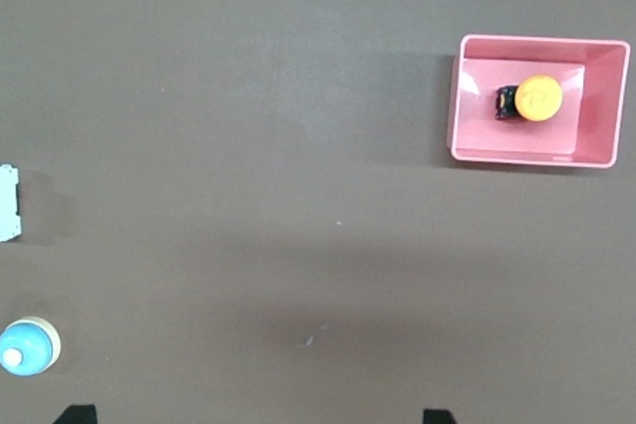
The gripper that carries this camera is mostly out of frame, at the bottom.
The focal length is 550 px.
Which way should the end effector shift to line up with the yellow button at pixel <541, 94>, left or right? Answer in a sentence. To grasp the yellow button at pixel <541, 94>, the jaws have to slide right.
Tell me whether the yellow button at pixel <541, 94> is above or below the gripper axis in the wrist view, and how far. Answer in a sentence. For the arm to point straight at the yellow button at pixel <541, 94>, its up/down shift in the gripper's own frame is 132 millimeters up.
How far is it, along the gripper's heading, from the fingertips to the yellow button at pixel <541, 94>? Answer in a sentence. Measured along the approach axis, the fingertips are short of the yellow button at pixel <541, 94> by 322 millimeters.
